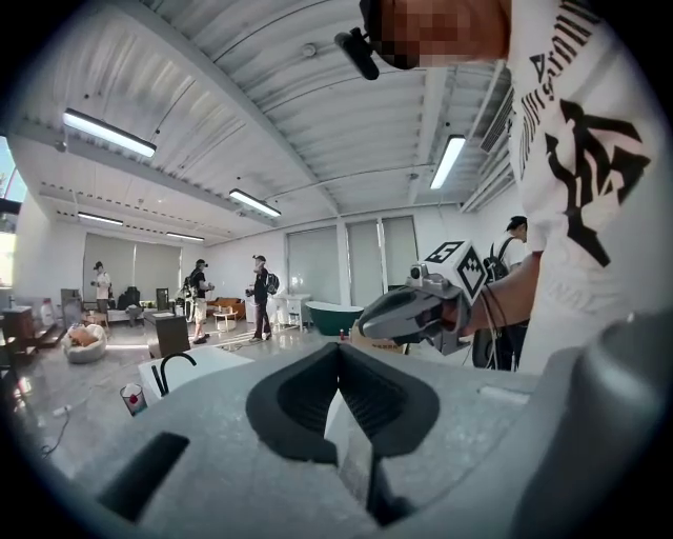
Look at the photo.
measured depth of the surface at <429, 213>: 348 cm
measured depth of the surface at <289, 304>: 378 cm
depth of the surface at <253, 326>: 377 cm
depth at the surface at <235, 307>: 425 cm
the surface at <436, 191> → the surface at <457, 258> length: 383 cm
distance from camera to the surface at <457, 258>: 18 cm
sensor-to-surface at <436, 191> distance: 296 cm
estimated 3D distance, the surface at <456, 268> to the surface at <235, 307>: 534 cm
